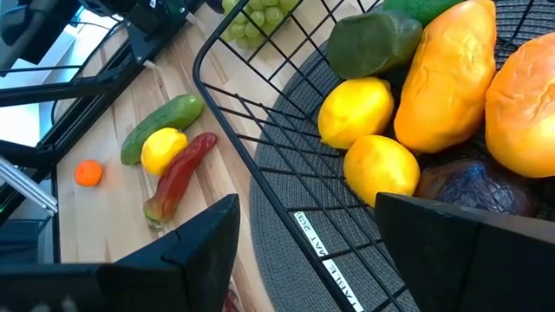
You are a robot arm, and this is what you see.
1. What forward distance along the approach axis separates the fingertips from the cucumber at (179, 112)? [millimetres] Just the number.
256
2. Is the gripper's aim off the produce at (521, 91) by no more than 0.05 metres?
No.
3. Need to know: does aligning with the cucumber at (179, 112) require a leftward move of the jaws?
Yes.
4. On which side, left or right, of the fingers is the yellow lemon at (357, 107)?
right
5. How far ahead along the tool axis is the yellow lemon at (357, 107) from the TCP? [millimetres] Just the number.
122
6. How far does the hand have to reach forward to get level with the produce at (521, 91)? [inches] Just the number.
2.2
